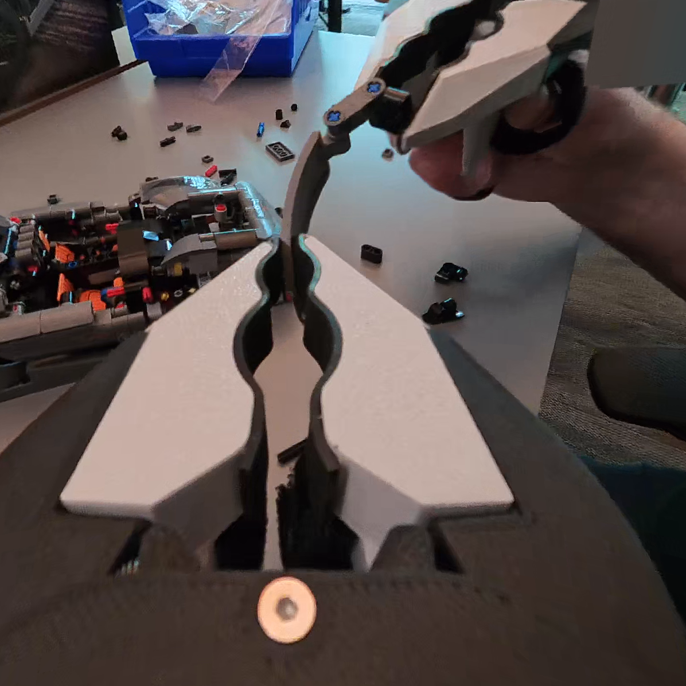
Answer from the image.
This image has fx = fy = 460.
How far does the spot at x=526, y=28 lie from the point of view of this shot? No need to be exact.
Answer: Around 17cm.
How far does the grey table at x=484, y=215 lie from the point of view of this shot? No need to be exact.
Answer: Around 35cm.
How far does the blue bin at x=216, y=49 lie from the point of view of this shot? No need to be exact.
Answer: Around 50cm.
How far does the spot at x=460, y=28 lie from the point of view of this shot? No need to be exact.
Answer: Around 19cm.
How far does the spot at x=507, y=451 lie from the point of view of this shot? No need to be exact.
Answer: Around 8cm.
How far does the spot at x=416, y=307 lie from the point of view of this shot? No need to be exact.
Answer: Around 29cm.
